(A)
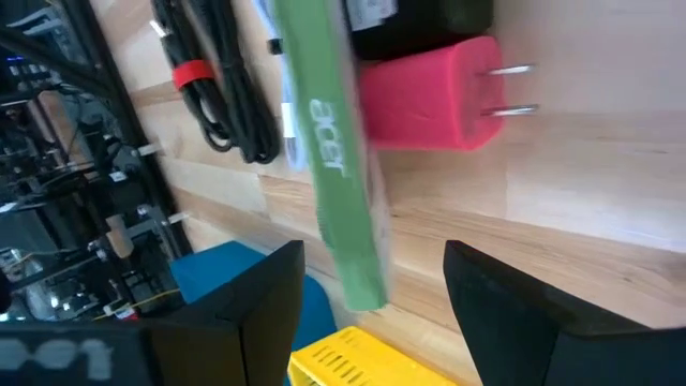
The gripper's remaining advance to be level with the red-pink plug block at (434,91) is 1.4 cm.
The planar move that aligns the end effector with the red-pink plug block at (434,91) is 1.7 cm to the right and 4.9 cm up.
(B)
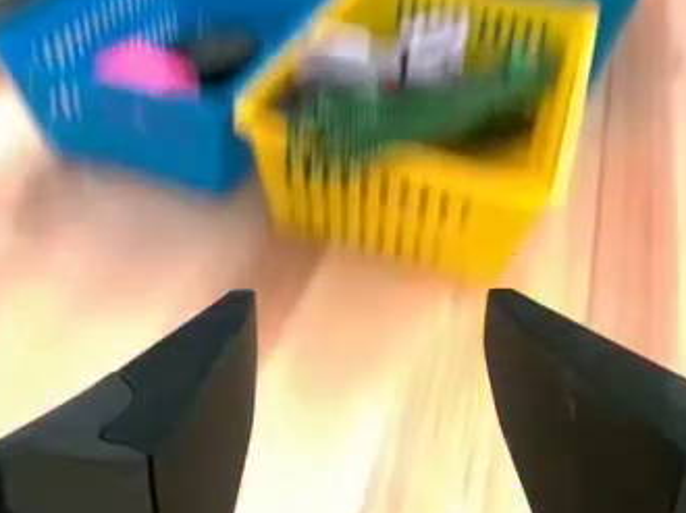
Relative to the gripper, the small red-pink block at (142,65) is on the left.
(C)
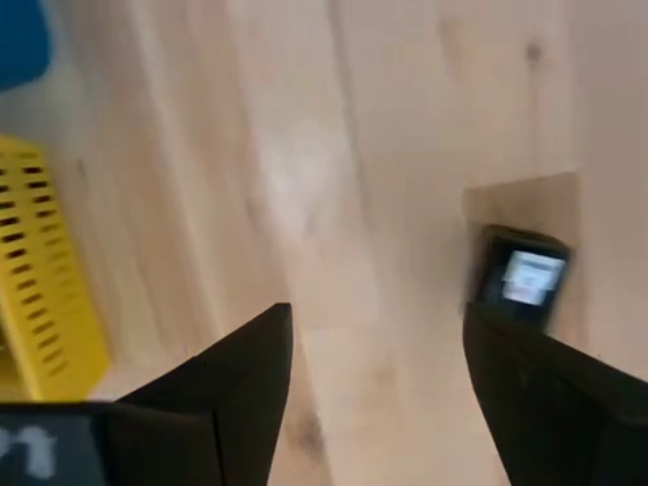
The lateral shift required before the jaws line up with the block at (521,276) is 5.7 cm to the right.
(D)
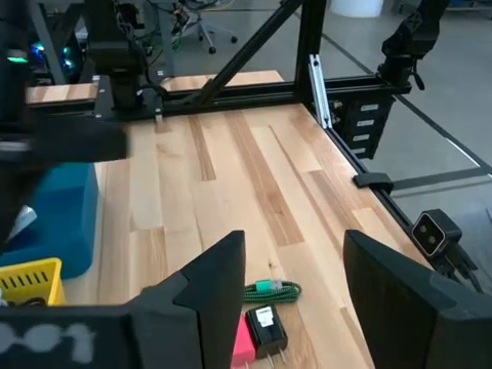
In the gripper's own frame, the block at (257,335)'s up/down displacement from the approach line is 18.2 cm down.
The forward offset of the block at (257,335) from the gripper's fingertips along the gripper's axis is 14.9 cm.
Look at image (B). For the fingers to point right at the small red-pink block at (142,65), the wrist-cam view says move up.
